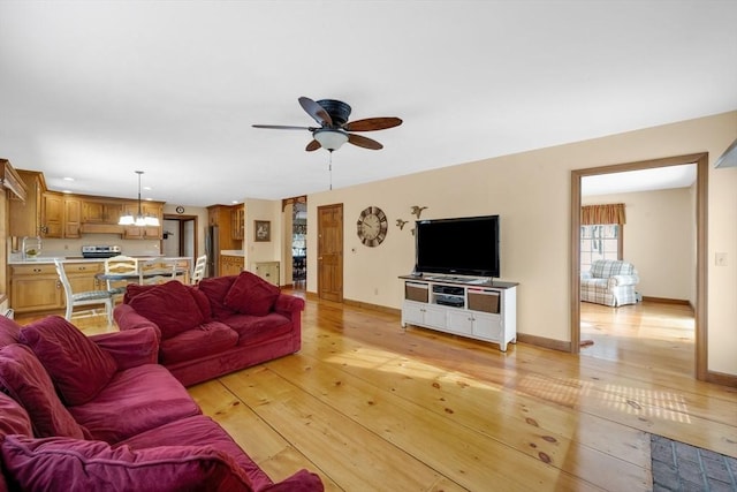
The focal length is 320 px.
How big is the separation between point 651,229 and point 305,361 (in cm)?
763

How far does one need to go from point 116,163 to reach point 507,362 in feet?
18.1

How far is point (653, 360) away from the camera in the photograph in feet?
11.3

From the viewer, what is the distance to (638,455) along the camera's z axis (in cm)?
194

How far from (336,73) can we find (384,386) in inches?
98.8

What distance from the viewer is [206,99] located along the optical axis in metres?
2.52

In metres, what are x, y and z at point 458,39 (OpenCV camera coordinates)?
(0.50, -1.15, 1.80)

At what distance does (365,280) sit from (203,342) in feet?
11.3

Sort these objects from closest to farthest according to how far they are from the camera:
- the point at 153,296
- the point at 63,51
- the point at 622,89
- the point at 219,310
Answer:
the point at 63,51
the point at 622,89
the point at 153,296
the point at 219,310

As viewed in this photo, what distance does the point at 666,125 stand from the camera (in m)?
3.04

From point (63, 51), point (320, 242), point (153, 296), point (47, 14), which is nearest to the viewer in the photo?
point (47, 14)

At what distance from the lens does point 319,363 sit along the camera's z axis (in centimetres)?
335

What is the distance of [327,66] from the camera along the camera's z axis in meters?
2.05

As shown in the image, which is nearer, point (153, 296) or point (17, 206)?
point (153, 296)

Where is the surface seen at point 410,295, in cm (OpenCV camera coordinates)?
(60, 71, 462)

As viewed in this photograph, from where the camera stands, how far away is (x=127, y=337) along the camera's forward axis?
2215mm

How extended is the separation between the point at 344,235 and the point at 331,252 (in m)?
0.53

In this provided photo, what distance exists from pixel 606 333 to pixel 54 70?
6254mm

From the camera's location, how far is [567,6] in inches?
61.6

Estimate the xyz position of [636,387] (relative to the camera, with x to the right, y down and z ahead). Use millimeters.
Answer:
(2337, 1237, 2822)

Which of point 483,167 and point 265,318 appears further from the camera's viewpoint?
point 483,167

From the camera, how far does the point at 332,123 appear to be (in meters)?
2.45

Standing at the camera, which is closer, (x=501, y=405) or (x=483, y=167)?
(x=501, y=405)
